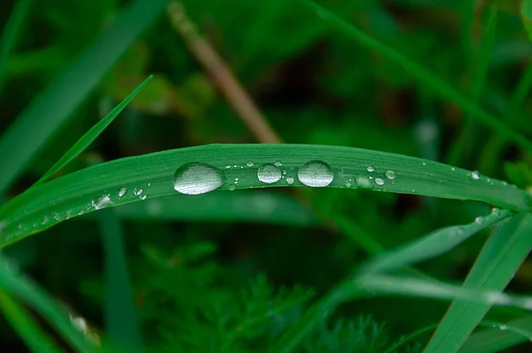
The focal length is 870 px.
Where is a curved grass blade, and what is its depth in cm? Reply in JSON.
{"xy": [430, 244], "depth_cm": 8.9}
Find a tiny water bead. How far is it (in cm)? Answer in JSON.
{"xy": [198, 178], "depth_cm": 9.1}
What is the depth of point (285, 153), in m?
0.091
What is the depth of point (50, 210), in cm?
8.8
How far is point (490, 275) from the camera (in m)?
0.091
